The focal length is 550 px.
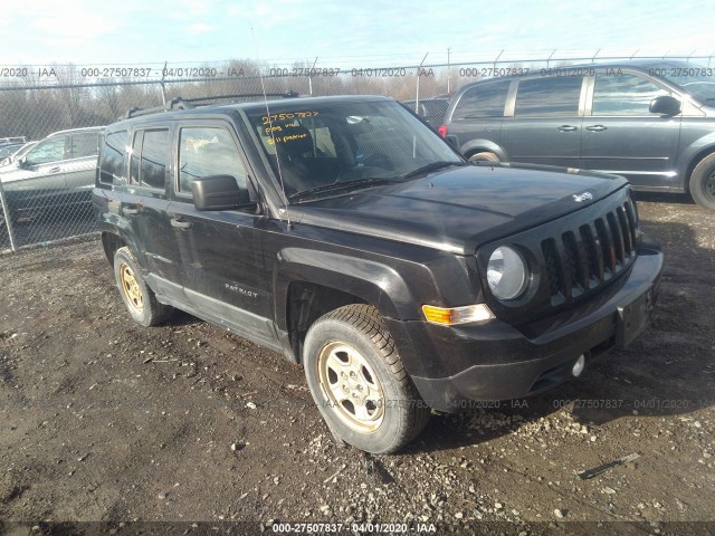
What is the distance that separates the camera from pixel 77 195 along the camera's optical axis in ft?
32.7

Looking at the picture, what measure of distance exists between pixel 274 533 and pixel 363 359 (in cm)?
92

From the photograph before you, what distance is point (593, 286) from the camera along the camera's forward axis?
2.80 metres

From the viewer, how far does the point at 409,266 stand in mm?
2477

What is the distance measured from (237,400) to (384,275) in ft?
5.88

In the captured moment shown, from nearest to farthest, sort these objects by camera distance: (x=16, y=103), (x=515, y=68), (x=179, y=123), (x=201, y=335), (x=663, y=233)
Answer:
(x=179, y=123)
(x=201, y=335)
(x=663, y=233)
(x=16, y=103)
(x=515, y=68)

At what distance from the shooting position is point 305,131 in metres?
3.56

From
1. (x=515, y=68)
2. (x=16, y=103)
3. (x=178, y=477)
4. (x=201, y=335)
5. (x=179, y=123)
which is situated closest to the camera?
(x=178, y=477)

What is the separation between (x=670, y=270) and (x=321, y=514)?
4221mm

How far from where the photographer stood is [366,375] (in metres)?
2.95

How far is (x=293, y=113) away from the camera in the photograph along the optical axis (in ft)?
11.9

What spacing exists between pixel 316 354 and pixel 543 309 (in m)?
1.26

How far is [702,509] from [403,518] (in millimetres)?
1317

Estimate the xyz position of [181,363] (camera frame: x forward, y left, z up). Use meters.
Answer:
(4.45, 1.43, -0.77)

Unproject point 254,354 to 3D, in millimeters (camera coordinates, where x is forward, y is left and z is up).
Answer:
(4465, 841, -705)

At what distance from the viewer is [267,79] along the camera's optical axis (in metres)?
12.7

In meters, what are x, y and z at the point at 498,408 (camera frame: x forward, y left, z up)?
(3.32, -0.86, -0.85)

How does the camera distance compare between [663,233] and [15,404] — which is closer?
[15,404]

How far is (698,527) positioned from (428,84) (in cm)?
1894

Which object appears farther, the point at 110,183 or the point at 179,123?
the point at 110,183

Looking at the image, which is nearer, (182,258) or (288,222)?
(288,222)

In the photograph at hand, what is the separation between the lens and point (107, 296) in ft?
20.6

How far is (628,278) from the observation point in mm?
3025
